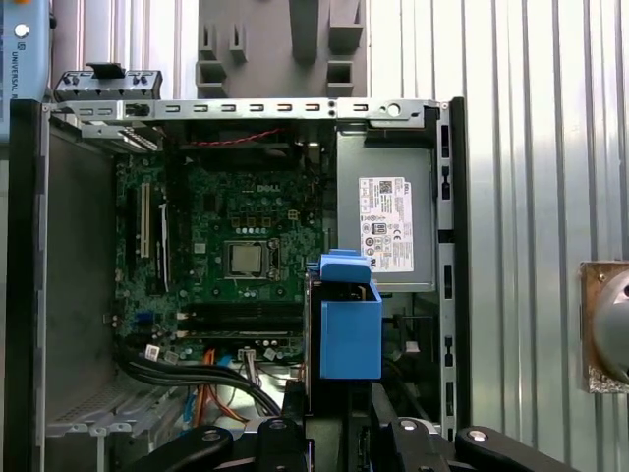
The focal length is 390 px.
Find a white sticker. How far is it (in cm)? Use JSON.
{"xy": [385, 196], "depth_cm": 31.7}
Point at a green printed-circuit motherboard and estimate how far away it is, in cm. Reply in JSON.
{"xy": [214, 246], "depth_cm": 45.5}
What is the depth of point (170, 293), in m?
0.452
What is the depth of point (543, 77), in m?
0.483
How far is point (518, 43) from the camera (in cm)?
48.5
